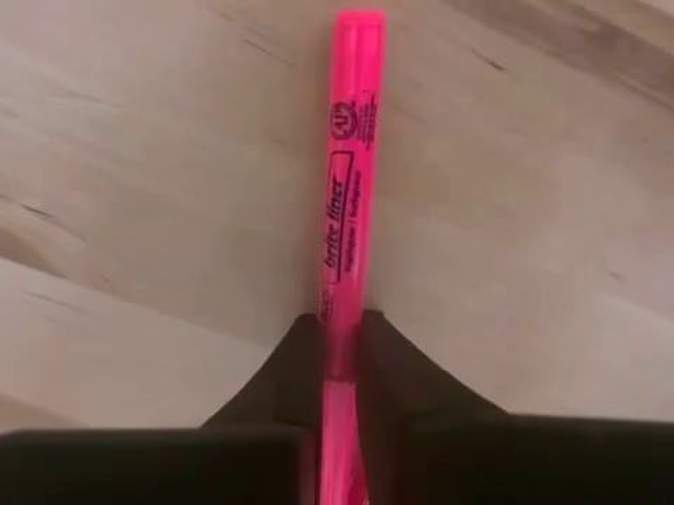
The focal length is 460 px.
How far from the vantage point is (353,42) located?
0.08 meters

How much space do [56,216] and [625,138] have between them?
118 millimetres

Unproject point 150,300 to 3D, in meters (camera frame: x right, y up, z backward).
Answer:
(-0.044, -0.011, -0.103)

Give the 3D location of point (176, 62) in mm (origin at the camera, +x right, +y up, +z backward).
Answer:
(-30, 36, -82)

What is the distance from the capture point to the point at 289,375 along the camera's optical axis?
0.07 metres

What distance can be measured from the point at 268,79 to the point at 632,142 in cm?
7.3

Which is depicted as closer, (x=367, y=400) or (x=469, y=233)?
(x=367, y=400)

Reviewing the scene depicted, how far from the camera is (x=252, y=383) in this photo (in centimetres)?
6.8

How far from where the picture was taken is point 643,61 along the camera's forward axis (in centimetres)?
9.0

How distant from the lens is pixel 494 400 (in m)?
0.12

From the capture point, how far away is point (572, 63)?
8.9cm

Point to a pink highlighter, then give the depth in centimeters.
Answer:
[344, 211], 9.0 centimeters

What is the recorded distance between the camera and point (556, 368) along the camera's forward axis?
120mm

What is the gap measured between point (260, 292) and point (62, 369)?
2.25 inches

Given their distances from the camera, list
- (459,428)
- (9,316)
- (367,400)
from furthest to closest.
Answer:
(9,316) > (367,400) > (459,428)

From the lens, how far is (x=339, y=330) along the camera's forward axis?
0.319ft

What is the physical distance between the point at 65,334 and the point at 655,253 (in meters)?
0.14

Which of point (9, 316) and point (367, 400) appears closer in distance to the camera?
point (367, 400)
